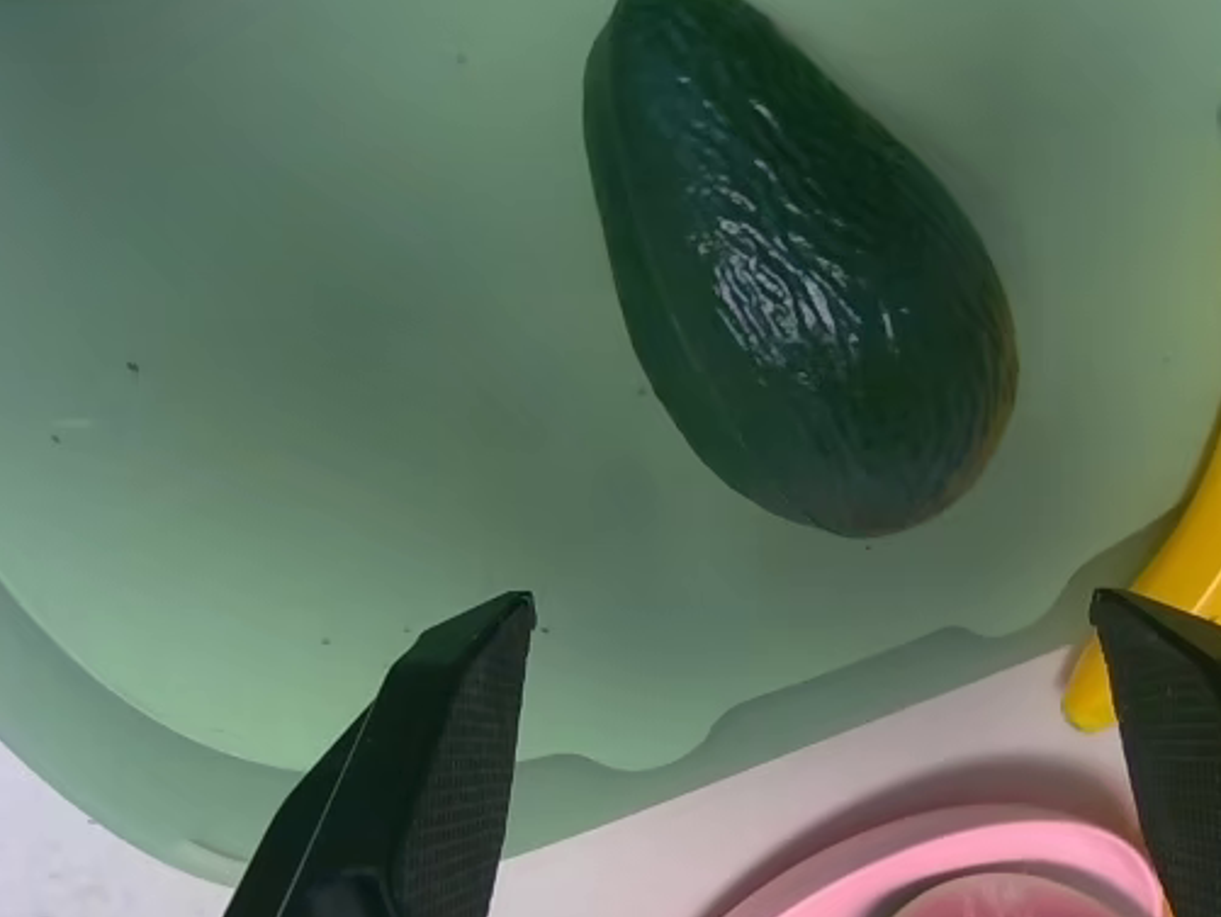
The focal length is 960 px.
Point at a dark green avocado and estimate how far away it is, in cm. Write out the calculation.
Position in the image: (801, 263)
Opposite edges: (601, 29), (955, 500)
Size in the image = sqrt((955 - 601)**2 + (500 - 29)**2) = 589 px
Real size ~ 9.7 cm
Distance = focal length * real size / size in the image = 960 * 9.7 / 589 = 15.8 cm
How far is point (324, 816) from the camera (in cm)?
8.4
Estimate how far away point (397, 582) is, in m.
0.19
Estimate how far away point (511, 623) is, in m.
0.12
